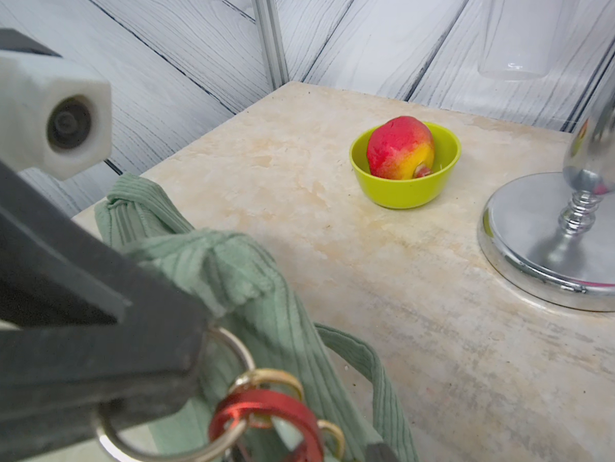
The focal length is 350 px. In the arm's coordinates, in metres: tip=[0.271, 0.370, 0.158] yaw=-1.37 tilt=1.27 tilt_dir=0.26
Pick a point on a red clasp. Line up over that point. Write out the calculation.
Red clasp: at (268, 401)
Where the gripper would land: (310, 447)
Offset right in the image ≈ -0.004 m
Offset up in the image ≈ -0.001 m
Image right, in the arm's axes = (cos(yaw), sin(yaw)) = (cos(-1.37), sin(-1.37)) = (0.199, -0.980)
Image up, in the arm's axes = (-sin(yaw), cos(yaw)) = (0.980, 0.199)
Move = offset right × image right + offset up × image up = -0.004 × (0.199, -0.980) + (-0.001) × (0.980, 0.199) = (-0.002, 0.004) m
New position = tip + move = (0.271, 0.370) + (-0.002, 0.004) = (0.269, 0.374) m
Distance to move = √((-0.002)² + 0.004²) = 0.004 m
Lined up before moving (within 0.02 m)? 0.004 < 0.02, so yes
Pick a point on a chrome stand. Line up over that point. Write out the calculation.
Chrome stand: at (581, 248)
Where the gripper would land: (310, 447)
Offset right in the image ≈ 0.194 m
Offset up in the image ≈ 0.166 m
Image right, in the arm's axes = (cos(yaw), sin(yaw)) = (cos(-1.37), sin(-1.37)) = (0.199, -0.980)
Image up, in the arm's axes = (-sin(yaw), cos(yaw)) = (0.980, 0.199)
Move = offset right × image right + offset up × image up = 0.194 × (0.199, -0.980) + 0.166 × (0.980, 0.199) = (0.201, -0.157) m
New position = tip + move = (0.271, 0.370) + (0.201, -0.157) = (0.472, 0.213) m
Distance to move = √(0.201² + (-0.157)²) = 0.255 m
Lined up before moving (within 0.02 m)? 0.255 ≥ 0.02, so no
